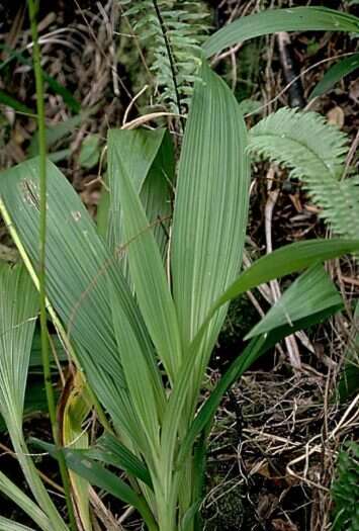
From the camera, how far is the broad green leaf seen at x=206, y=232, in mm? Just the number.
1042
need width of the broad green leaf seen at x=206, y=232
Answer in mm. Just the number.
63
